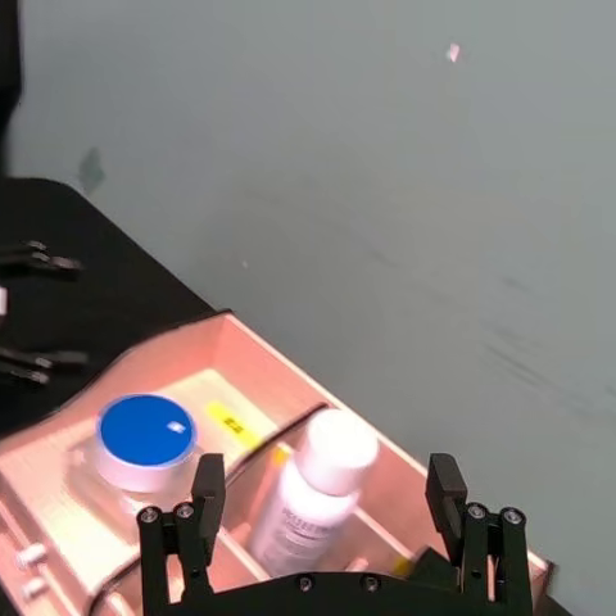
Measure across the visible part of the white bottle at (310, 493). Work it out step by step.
True size ≈ 3.9 cm
Endpoints: (280, 476), (349, 515)
Size in pixels = sqrt((349 - 280)^2 + (515 - 476)^2) = 79 px
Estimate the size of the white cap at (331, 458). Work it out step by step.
True size ≈ 4.0 cm
Endpoints: (315, 488), (356, 416)
Size in pixels = sqrt((356 - 315)^2 + (488 - 416)^2) = 83 px
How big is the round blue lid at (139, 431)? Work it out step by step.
True size ≈ 5.0 cm
Endpoints: (98, 431), (194, 431)
Size in pixels = 194 - 98 = 96 px
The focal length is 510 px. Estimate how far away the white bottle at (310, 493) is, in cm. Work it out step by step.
Distance from the camera = focal length * true size / size in pixels = 510 * 3.9 / 79 = 25.2 cm
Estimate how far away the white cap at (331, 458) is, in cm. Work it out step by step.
Distance from the camera = focal length * true size / size in pixels = 510 * 4.0 / 83 = 24.6 cm
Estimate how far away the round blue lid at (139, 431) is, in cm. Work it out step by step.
Distance from the camera = focal length * true size / size in pixels = 510 * 5.0 / 96 = 26.6 cm
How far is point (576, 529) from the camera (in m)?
0.43
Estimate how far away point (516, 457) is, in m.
0.45
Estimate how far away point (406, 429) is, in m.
0.51
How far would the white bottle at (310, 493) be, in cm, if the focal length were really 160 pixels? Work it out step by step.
Distance from the camera = focal length * true size / size in pixels = 160 * 3.9 / 79 = 7.9 cm
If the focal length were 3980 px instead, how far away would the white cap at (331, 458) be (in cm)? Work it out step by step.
Distance from the camera = focal length * true size / size in pixels = 3980 * 4.0 / 83 = 191.8 cm
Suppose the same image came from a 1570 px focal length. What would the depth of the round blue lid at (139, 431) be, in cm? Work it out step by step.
Distance from the camera = focal length * true size / size in pixels = 1570 * 5.0 / 96 = 81.8 cm
